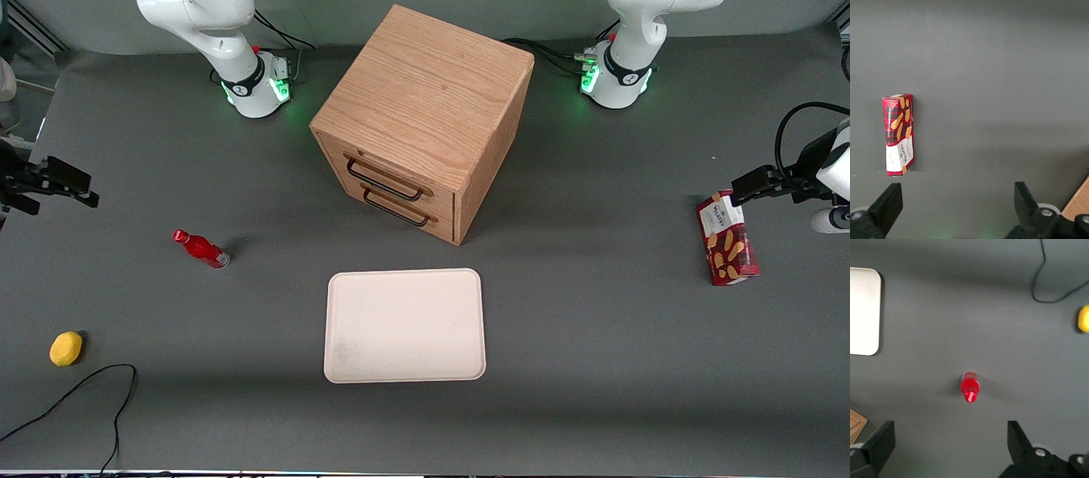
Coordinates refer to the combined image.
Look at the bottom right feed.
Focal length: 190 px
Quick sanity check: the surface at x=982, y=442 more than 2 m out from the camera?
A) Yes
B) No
B
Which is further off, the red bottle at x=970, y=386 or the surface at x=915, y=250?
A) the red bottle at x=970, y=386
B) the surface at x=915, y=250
B
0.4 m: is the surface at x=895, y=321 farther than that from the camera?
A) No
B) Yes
B
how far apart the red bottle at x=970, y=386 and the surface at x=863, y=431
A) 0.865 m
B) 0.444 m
B
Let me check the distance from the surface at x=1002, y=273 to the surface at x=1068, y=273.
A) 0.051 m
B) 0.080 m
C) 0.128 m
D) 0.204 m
D
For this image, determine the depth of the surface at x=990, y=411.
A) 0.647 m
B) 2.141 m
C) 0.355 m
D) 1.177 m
A
